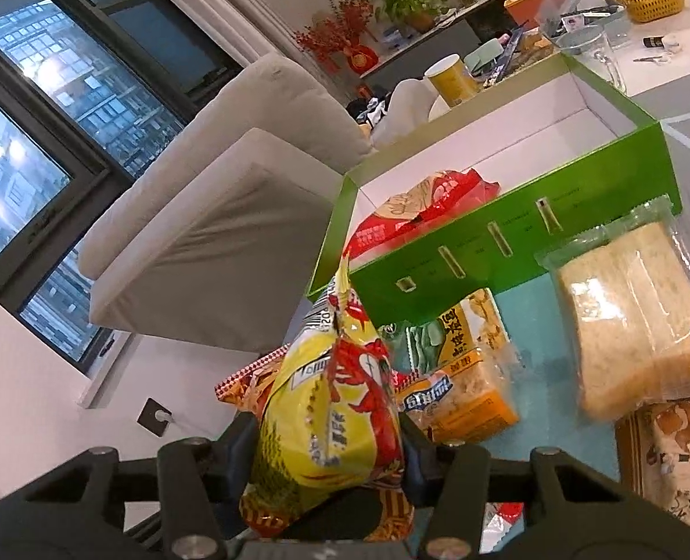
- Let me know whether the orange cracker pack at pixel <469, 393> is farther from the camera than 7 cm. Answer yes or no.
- yes
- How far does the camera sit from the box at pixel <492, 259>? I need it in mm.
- about 248 mm
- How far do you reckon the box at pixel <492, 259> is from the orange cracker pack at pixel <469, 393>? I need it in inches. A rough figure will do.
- about 4 in
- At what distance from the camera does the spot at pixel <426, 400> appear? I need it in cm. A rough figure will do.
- about 19 cm
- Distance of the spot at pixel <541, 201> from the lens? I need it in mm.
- about 216 mm
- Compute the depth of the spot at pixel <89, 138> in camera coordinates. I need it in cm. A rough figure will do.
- about 113 cm
